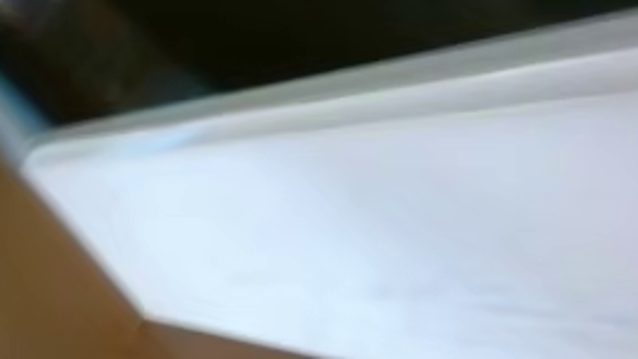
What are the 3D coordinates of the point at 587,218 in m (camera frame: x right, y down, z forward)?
(0.183, 0.029, 0.614)

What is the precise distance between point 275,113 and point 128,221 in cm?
44.3

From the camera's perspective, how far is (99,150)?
1.014 meters

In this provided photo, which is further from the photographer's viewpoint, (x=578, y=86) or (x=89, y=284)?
(x=89, y=284)

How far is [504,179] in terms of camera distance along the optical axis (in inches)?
24.84

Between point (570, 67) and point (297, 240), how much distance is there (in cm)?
39.5

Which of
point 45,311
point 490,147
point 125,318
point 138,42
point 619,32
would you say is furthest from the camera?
point 125,318

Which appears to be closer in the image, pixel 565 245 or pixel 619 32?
pixel 619 32

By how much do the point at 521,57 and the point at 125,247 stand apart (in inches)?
30.25

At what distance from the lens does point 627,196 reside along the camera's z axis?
1.900ft

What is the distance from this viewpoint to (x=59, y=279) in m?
1.252

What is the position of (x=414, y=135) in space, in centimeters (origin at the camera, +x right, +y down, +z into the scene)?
(7.0, -3.4, 65.5)

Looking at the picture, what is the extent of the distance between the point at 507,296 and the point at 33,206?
2.602 feet

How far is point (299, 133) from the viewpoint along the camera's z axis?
2.409 feet

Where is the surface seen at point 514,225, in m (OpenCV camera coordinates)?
(0.145, 0.037, 0.662)

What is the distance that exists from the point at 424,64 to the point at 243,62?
0.999 ft

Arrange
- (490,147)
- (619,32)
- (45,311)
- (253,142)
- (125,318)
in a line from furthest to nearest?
(125,318) → (45,311) → (253,142) → (490,147) → (619,32)

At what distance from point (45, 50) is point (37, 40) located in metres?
0.017

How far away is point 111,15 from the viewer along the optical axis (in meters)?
0.982

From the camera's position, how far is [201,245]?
3.364ft

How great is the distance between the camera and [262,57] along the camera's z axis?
2.885ft

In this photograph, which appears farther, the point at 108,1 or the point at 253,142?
the point at 108,1

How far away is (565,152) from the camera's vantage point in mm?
583
